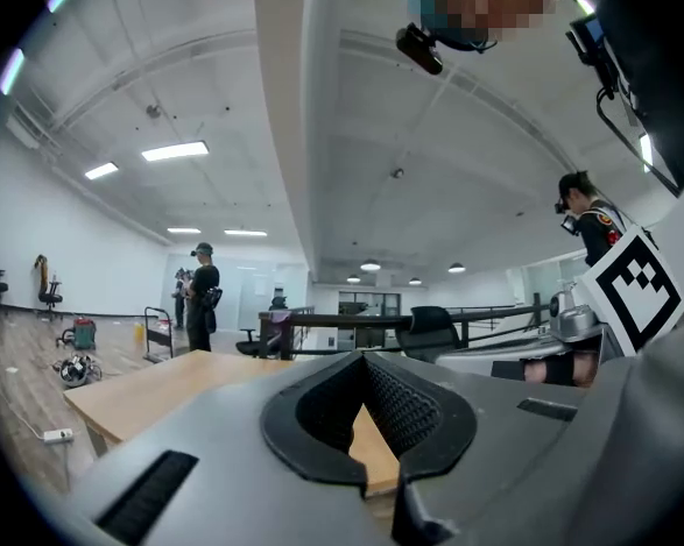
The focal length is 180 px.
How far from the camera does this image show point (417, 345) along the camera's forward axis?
3.309 feet

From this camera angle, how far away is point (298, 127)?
1.00 metres

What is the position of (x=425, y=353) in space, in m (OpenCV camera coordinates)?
(0.517, 0.511, 0.973)

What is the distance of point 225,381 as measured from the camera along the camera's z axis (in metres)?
0.61

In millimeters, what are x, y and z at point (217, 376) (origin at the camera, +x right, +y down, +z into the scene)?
(-557, 459, 635)

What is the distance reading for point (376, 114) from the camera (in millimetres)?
1841

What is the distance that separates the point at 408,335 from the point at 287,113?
165.0cm

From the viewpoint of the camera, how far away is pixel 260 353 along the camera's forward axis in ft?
3.44

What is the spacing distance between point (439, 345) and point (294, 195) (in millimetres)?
1954

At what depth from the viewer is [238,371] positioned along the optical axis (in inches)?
29.03

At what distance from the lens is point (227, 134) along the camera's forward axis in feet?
7.16

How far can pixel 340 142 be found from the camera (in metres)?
2.33

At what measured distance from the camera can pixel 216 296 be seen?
182.0 centimetres

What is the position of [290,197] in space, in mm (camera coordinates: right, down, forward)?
(-587, -850, 1854)
